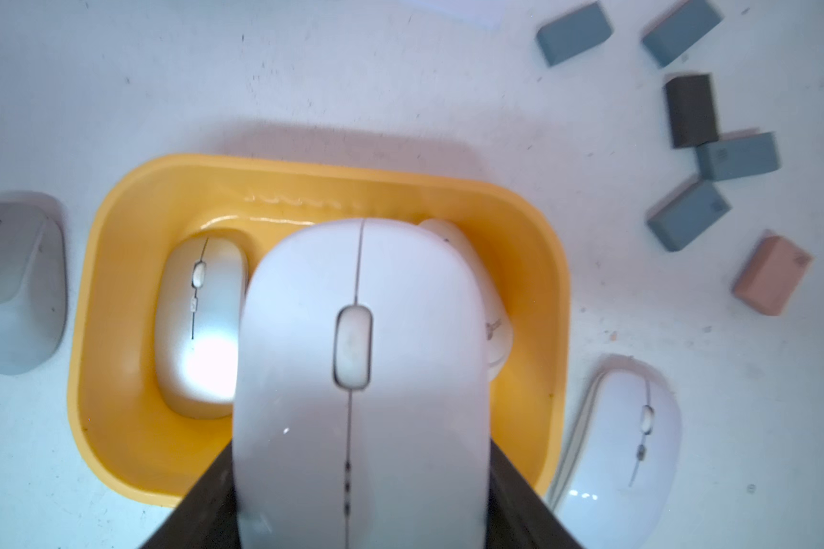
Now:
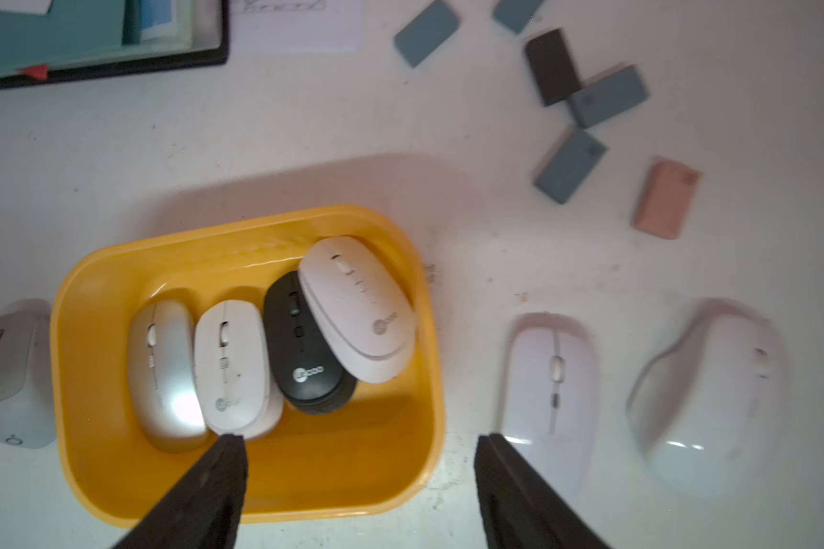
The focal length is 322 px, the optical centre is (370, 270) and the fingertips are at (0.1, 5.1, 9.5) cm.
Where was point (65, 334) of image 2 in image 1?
[103, 246]
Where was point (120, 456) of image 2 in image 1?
[130, 409]
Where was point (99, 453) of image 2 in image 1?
[108, 401]
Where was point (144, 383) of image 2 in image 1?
[176, 329]
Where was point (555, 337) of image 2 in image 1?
[647, 385]
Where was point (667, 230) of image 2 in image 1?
[771, 305]
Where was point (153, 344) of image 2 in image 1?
[198, 285]
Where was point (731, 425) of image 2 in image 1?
out of view
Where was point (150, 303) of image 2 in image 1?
[199, 236]
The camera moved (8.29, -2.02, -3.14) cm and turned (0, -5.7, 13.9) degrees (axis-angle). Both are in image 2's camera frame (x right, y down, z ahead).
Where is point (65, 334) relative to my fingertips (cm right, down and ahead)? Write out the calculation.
Match in image 1: (103, 246)
Lens distortion: small
Without the rotation = (103, 246) rotated by (0, 5.7, -13.9) degrees = (155, 304)
Parallax in x = 155 − 65 = 90 px
Pixels from centre = 155 − 370 = -215 px
Depth = (focal length × move right − pixels from centre × move ahead) / parallax = (322 × 8.29 − (-215) × (-3.14)) / 90 = (2669.38 − 675.1) / 90 = 1994.28 / 90 = 22.2 cm
Right of the camera ≈ -21.1 cm
Down from the camera ≈ 4.2 cm
Offset = (right, down, depth) − fingertips = (-21.1, 4.2, 22.2) − (0.1, 5.1, 9.5) = (-21.2, -0.9, 12.7) cm
Between the fingers? no
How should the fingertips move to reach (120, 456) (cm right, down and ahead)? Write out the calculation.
Match in image 1: (130, 409)
Lens distortion: small
Without the rotation = (130, 409) rotated by (0, 5.7, -13.9) degrees = (213, 447)
Parallax in x = 213 − 120 = 93 px
Pixels from centre = 213 − 370 = -157 px
Depth = (focal length × move right − pixels from centre × move ahead) / parallax = (322 × 8.29 − (-157) × (-3.14)) / 93 = (2669.38 − 492.98) / 93 = 2176.4 / 93 = 23.4 cm
Right of the camera ≈ -18.2 cm
Down from the camera ≈ 12.7 cm
Offset = (right, down, depth) − fingertips = (-18.2, 12.7, 23.4) − (0.1, 5.1, 9.5) = (-18.3, 7.6, 13.9) cm
Between the fingers? no
